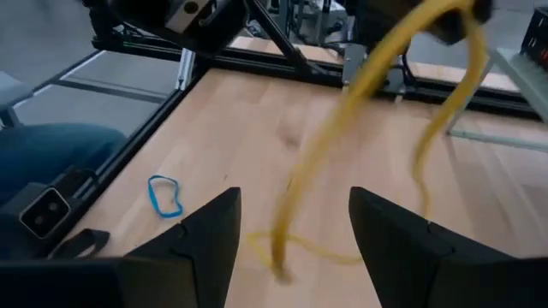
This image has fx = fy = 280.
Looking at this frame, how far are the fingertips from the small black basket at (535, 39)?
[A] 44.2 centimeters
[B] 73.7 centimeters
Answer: [A] 44.2 centimeters
